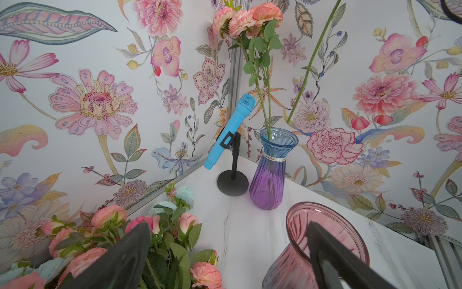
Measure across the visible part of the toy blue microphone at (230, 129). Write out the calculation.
Actual size ≈ 22.8 cm
Edge pixels: (207, 168), (251, 96)
Apparent size = √((251 - 207)² + (168 - 96)²) = 84 px
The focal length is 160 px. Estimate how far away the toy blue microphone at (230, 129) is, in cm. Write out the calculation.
Depth = focal length × actual size / apparent size = 160 × 22.8 / 84 = 43.4 cm
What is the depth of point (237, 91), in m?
0.71
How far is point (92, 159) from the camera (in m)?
0.37
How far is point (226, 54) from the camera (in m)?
0.62
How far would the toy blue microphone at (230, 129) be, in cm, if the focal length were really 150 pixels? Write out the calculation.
Depth = focal length × actual size / apparent size = 150 × 22.8 / 84 = 40.7 cm
